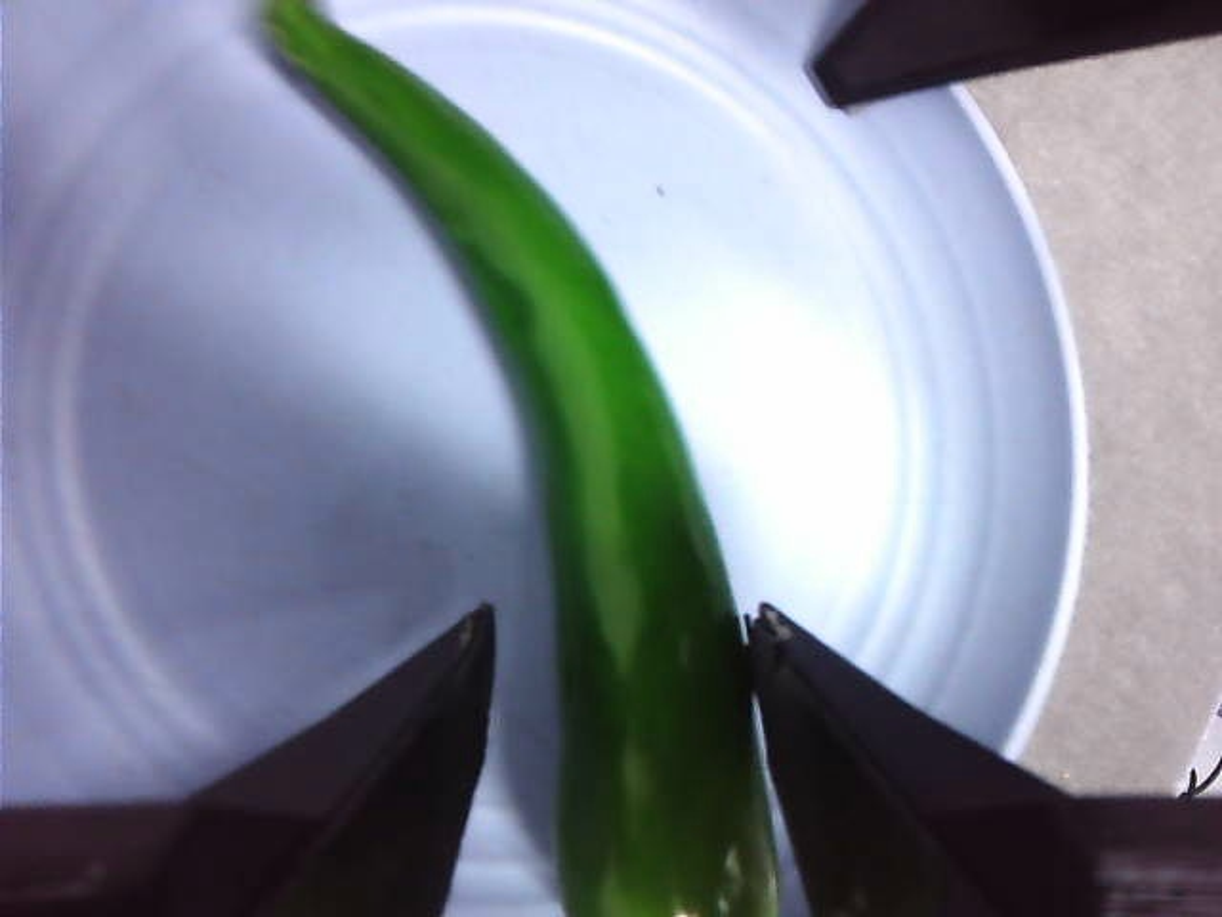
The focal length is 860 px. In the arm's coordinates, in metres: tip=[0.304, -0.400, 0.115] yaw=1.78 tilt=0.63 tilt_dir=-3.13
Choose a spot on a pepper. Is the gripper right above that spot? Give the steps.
Pepper: at (594, 480)
Where the gripper would land: (598, 647)
Offset right in the picture ≈ 0.002 m
Offset up in the picture ≈ 0.037 m
Picture right, in the arm's axes = (cos(yaw), sin(yaw)) = (cos(1.78), sin(1.78)) = (-0.208, 0.978)
Picture up, in the arm's axes = (-sin(yaw), cos(yaw)) = (-0.978, -0.208)
Move = offset right × picture right + offset up × picture up = 0.002 × (-0.208, 0.978) + 0.037 × (-0.978, -0.208) = (-0.037, -0.006) m
Target = tip + move = (0.304, -0.400) + (-0.037, -0.006) = (0.267, -0.406) m
Distance to move = √((-0.037)² + (-0.006)²) = 0.037 m
Lined up (within 0.02 m)? 0.037 ≥ 0.02, so no
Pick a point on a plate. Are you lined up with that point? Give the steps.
Plate: at (193, 383)
Where the gripper would land: (598, 647)
Offset right in the picture ≈ -0.088 m
Offset up in the picture ≈ 0.061 m
Picture right, in the arm's axes = (cos(yaw), sin(yaw)) = (cos(1.78), sin(1.78)) = (-0.208, 0.978)
Picture up, in the arm's axes = (-sin(yaw), cos(yaw)) = (-0.978, -0.208)
Move = offset right × picture right + offset up × picture up = -0.088 × (-0.208, 0.978) + 0.061 × (-0.978, -0.208) = (-0.041, -0.099) m
Target = tip + move = (0.304, -0.400) + (-0.041, -0.099) = (0.263, -0.499) m
Distance to move = √((-0.041)² + (-0.099)²) = 0.107 m
Lined up (within 0.02 m)? 0.107 ≥ 0.02, so no
